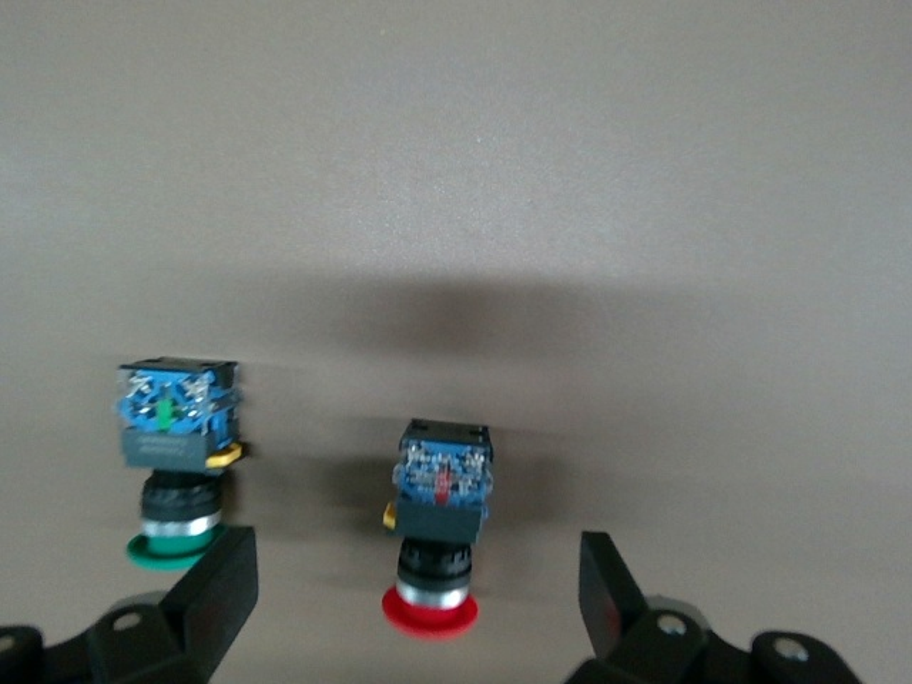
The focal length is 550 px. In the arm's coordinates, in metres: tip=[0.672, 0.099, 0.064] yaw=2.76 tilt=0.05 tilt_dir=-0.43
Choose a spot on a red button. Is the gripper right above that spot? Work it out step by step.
Red button: at (438, 530)
Spot straight below the gripper: (433, 496)
Offset right in the picture ≈ 0.001 m
Offset up in the picture ≈ -0.014 m
Picture right, in the arm's axes = (cos(yaw), sin(yaw)) = (cos(2.76), sin(2.76)) = (-0.928, 0.372)
Picture up, in the arm's axes = (-sin(yaw), cos(yaw)) = (-0.372, -0.928)
Move = offset right * picture right + offset up * picture up = 0.001 * (-0.928, 0.372) + (-0.014) * (-0.372, -0.928) = (0.004, 0.013) m
Target = tip + move = (0.672, 0.099) + (0.004, 0.013) = (0.676, 0.112) m
Length of the move = sqrt(0.004^2 + 0.013^2) = 0.014 m
Lined up (within 0.02 m)? 0.014 < 0.02, so yes
